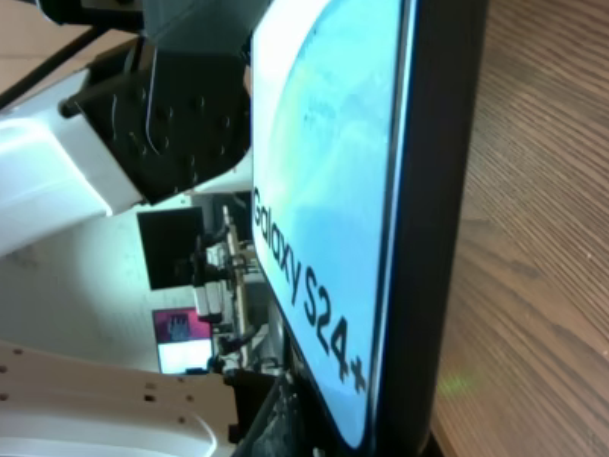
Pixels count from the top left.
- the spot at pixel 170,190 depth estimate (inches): 9.2
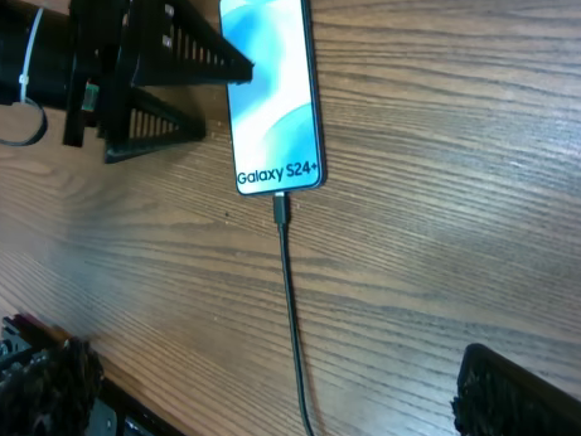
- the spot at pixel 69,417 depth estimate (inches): 3.3
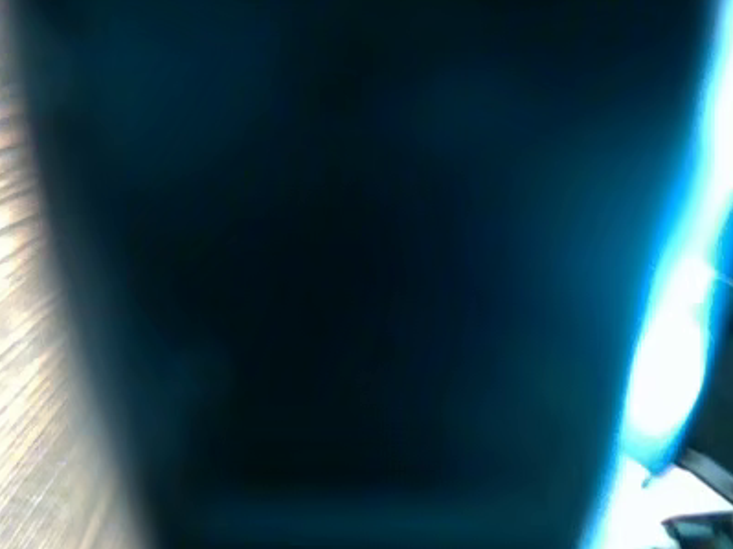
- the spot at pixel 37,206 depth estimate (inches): 8.8
